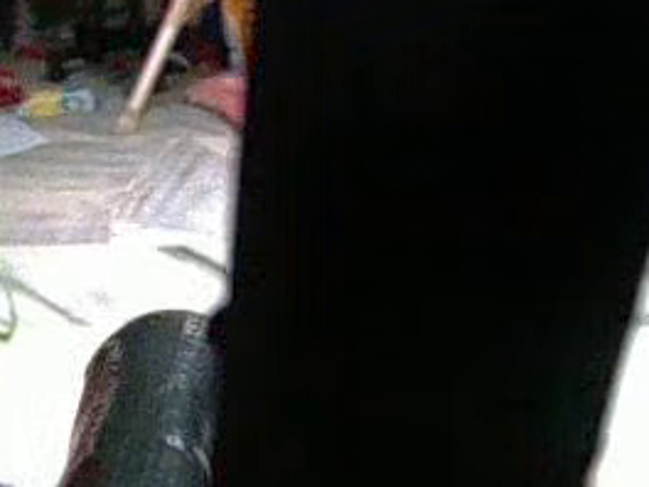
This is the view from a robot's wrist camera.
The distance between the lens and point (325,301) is 5.7 centimeters.
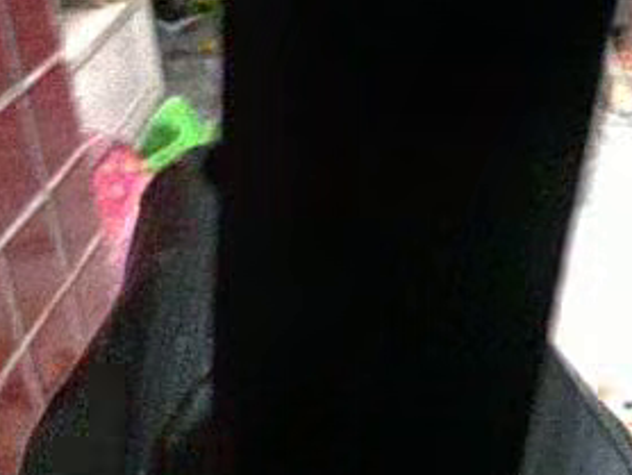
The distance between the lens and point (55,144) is 44.6 centimeters.
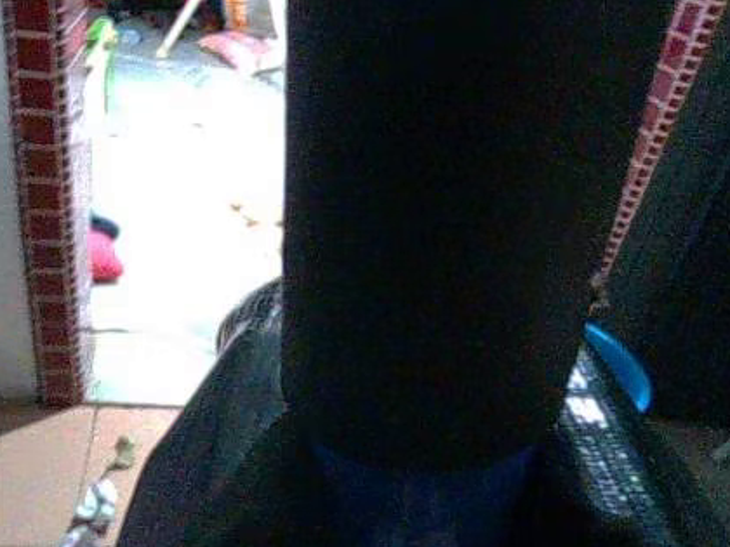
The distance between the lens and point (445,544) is 6.4 centimeters.
